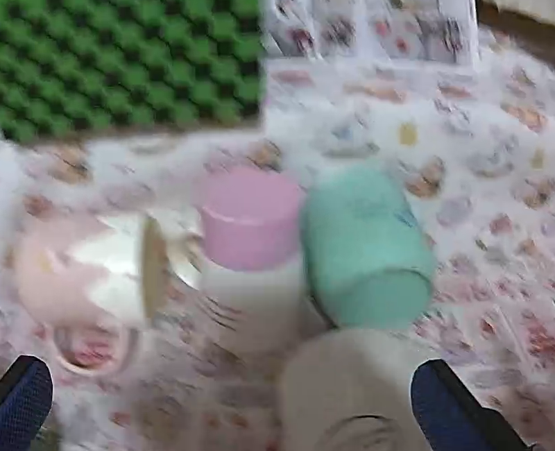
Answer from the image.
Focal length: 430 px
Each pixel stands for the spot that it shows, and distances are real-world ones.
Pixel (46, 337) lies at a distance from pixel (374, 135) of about twenty-nine centimetres.
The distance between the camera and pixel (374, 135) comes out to twenty-nine centimetres.
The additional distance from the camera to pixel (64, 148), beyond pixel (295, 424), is eight centimetres.
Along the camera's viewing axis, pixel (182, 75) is twenty-three centimetres out.
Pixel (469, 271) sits thirty-seven centimetres from the camera.
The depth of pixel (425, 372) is ten centimetres.
